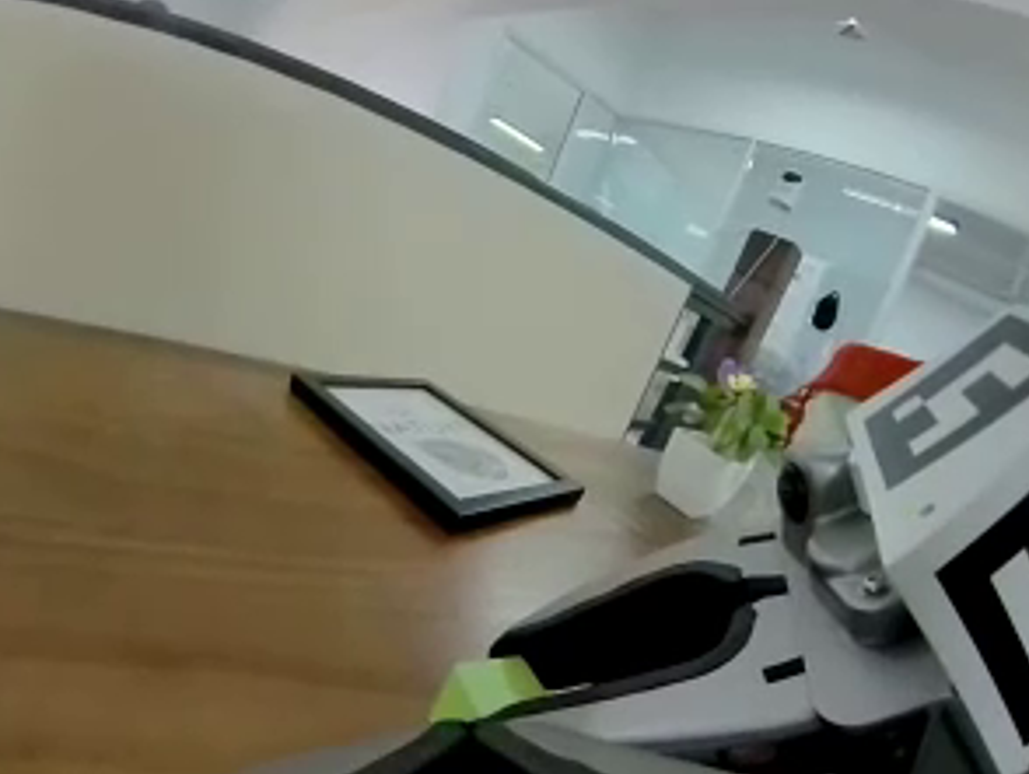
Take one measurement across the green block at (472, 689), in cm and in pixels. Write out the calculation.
Physical span ≈ 3.5 cm
Edge pixels: (434, 699), (533, 675)
Apparent span = sqrt((533 - 434)^2 + (699 - 675)^2) = 102 px
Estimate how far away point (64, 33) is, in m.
0.298
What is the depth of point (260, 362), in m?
0.450
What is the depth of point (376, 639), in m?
0.210
